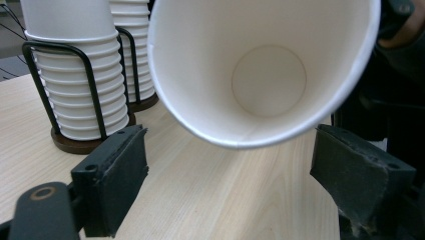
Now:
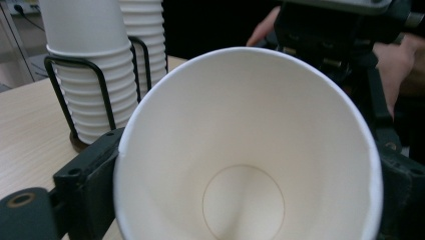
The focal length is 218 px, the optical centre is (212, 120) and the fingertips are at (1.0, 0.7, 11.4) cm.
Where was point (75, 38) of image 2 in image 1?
[58, 22]
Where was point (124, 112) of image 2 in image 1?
[112, 104]
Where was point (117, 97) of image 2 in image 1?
[104, 88]
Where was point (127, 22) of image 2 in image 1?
[114, 12]
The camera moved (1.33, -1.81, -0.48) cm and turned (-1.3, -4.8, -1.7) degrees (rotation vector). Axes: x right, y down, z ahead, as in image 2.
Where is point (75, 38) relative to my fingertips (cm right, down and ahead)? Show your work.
In image 1: (58, 22)
Lens distortion: small
Without the rotation = (58, 22) rotated by (1.3, 4.8, 1.7) degrees = (85, 17)
Parallax in y = 17 - 38 = -21 px
Pixels from centre = 17 - 120 = -103 px
Depth = (focal length · move down - pixels from centre · move ahead) / parallax = (218 · (-1.81) - (-103) · (-0.48)) / (-21) = (-394.58 - 49.44) / (-21) = -444.02 / (-21) = 21.1 cm
Right of the camera ≈ -13.4 cm
Down from the camera ≈ -8.0 cm
Offset = (right, down, depth) - fingertips = (-13.4, -8.0, 21.1) - (1.0, 0.7, 11.4) = (-14.4, -8.7, 9.7) cm
Between the fingers? no
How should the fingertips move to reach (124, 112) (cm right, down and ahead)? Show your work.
In image 1: (112, 104)
Lens distortion: small
Without the rotation = (112, 104) rotated by (1.3, 4.8, 1.7) degrees = (134, 97)
Parallax in y = 97 - 112 = -15 px
Pixels from centre = 97 - 120 = -23 px
Depth = (focal length · move down - pixels from centre · move ahead) / parallax = (218 · (-1.81) - (-23) · (-0.48)) / (-15) = (-394.58 - 11.04) / (-15) = -405.62 / (-15) = 27.0 cm
Right of the camera = (x - centre x) · depth / focal length = (124 - 212) · 27.0 / 218 = -10.9 cm
Down from the camera = (y - centre y) · depth / focal length = (112 - 120) · 27.0 / 218 = -1.0 cm
Offset = (right, down, depth) - fingertips = (-10.9, -1.0, 27.0) - (1.0, 0.7, 11.4) = (-11.9, -1.7, 15.6) cm
Between the fingers? no
